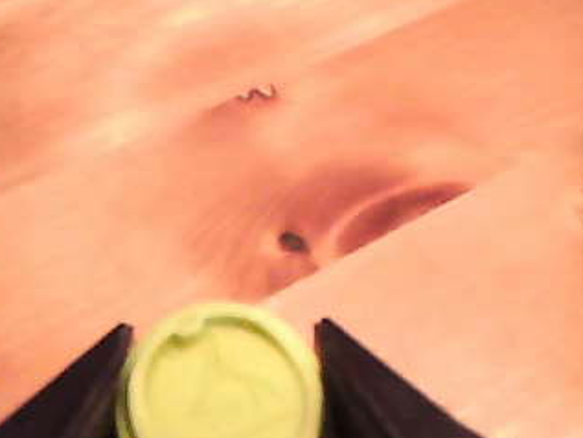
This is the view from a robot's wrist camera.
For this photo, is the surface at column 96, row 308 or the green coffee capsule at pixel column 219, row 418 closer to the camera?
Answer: Going with the green coffee capsule at pixel column 219, row 418.
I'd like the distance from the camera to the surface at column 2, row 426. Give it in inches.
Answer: Roughly 3.8 inches.
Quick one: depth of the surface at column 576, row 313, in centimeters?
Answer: About 16.6 centimeters.
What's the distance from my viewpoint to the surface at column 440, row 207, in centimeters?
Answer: It's 17.6 centimeters away.
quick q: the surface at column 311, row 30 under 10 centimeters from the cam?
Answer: Nope.
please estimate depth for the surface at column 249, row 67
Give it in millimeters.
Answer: Close to 194 millimeters.
